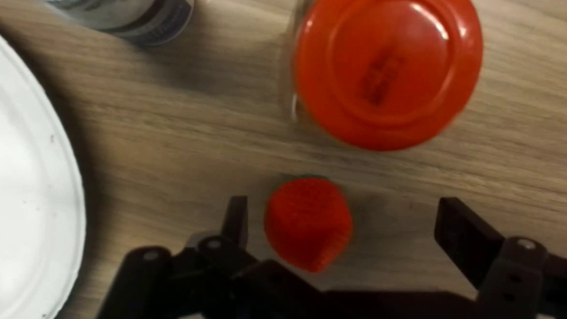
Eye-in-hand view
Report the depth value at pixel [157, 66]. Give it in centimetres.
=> Approximately 18.1 centimetres
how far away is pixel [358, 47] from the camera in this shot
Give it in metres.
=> Approximately 0.080 metres
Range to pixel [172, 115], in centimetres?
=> Approximately 18.6 centimetres
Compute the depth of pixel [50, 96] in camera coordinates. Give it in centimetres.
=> Approximately 18.1 centimetres
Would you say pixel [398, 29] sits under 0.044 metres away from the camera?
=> No
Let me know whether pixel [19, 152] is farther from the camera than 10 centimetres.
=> Yes
